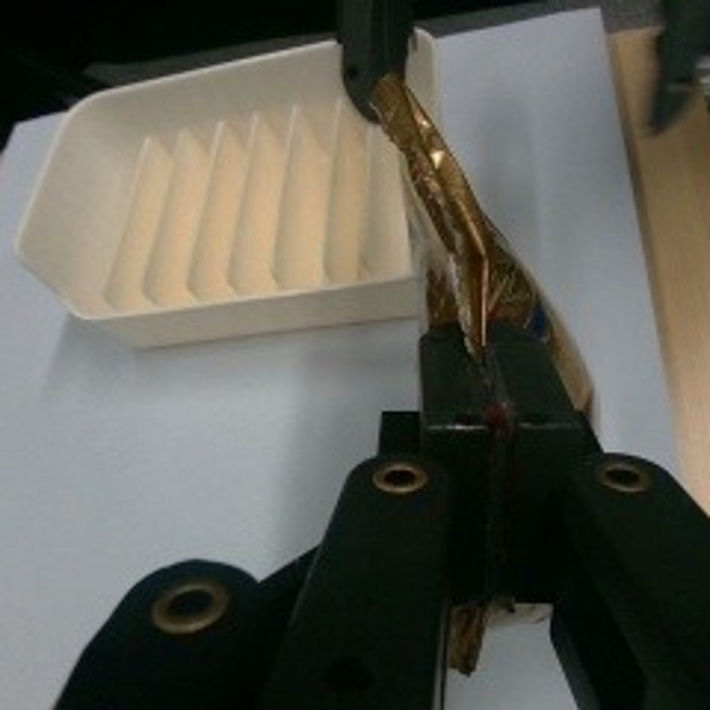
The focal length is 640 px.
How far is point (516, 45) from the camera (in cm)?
46.9
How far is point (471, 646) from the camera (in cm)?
9.4
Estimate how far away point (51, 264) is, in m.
0.359
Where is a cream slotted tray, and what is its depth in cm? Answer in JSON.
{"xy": [217, 229], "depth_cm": 36.2}
